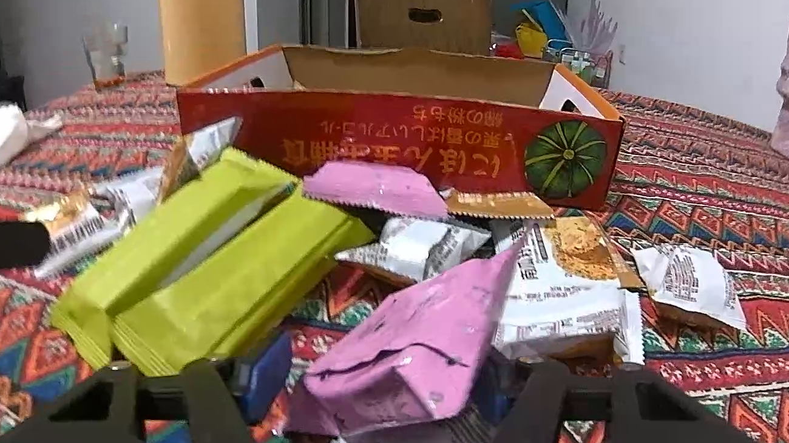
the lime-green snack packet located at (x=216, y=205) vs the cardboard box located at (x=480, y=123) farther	the cardboard box
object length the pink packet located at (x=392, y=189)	72 millimeters
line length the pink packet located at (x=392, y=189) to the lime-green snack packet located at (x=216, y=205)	93 millimeters
